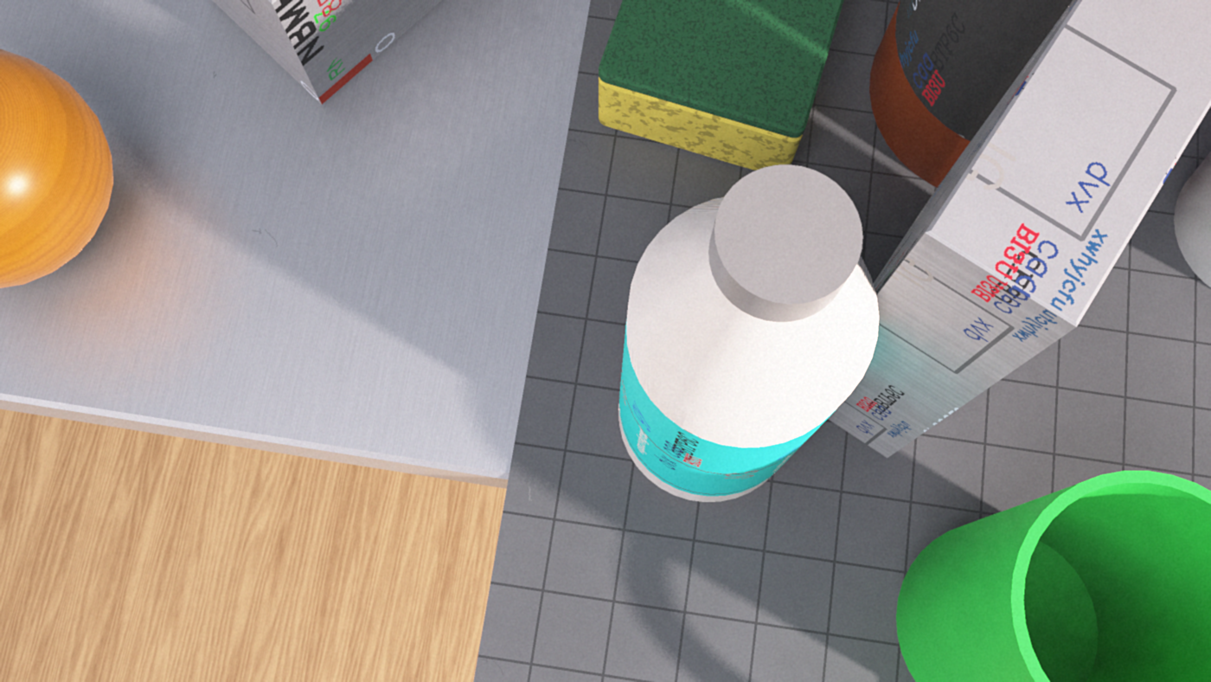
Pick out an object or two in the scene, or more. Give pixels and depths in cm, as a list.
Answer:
- bottle (745, 332): 25.4 cm

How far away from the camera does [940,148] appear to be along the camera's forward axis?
15.99 inches

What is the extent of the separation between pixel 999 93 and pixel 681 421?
0.16m

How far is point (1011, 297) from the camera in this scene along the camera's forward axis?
250 mm

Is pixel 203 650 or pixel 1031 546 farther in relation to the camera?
pixel 203 650

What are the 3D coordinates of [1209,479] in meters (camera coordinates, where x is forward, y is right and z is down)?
(0.402, 0.209, 0.048)

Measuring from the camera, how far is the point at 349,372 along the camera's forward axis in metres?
0.41

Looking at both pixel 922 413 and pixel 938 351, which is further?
pixel 922 413

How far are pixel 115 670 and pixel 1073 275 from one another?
3.541ft

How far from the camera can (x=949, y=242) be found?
248 mm

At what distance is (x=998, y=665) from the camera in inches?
11.68

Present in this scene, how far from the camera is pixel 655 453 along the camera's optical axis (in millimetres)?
352

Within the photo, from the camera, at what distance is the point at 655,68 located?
39.8cm

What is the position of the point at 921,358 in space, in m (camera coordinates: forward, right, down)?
(0.309, 0.084, 0.005)

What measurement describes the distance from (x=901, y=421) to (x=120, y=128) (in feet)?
0.99

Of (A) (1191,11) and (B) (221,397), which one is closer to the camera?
(A) (1191,11)

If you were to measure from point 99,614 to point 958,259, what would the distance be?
107.3 centimetres

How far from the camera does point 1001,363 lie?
0.28 metres
